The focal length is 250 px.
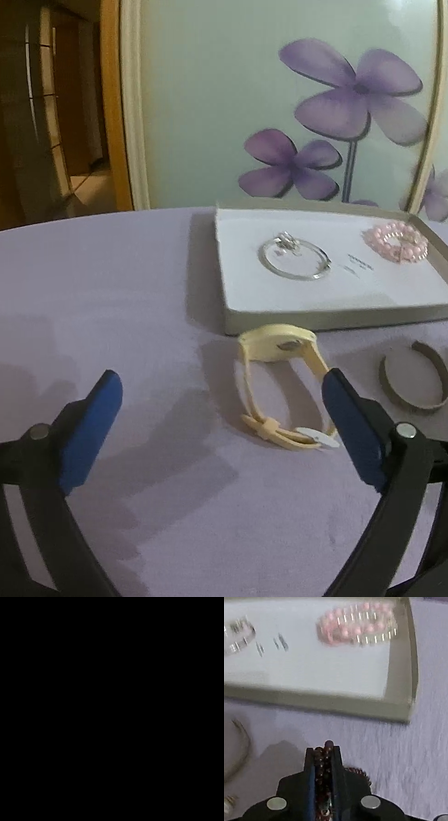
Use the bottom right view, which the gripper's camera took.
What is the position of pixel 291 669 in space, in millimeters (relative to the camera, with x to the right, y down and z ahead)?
(-43, -39, 234)

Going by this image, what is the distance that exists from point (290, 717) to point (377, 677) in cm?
8.5

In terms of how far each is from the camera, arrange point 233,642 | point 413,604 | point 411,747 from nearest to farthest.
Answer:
point 411,747
point 233,642
point 413,604

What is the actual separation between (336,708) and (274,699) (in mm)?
50

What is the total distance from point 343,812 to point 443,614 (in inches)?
12.08

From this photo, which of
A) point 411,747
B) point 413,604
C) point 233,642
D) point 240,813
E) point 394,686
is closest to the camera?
point 240,813

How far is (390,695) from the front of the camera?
0.20 m

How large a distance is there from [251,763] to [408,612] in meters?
0.23

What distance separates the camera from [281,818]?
74 mm

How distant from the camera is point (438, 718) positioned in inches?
7.39

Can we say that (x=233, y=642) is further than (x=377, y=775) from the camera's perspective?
Yes

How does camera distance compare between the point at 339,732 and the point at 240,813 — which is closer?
the point at 240,813

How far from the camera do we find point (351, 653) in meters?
0.24

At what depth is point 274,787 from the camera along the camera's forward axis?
0.516ft

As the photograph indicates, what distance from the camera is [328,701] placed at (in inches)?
7.03

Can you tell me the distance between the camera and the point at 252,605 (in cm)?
32.5

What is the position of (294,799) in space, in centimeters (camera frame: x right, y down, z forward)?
(-1.4, 3.2, 8.3)

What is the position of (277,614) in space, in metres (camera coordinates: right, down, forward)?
(-0.077, -0.126, 0.305)

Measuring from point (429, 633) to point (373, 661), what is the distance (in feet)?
0.30

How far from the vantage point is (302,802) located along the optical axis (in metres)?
0.08

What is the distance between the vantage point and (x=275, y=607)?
319 millimetres

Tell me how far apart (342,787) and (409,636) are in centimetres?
20.0

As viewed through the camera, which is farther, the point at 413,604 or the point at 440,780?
the point at 413,604
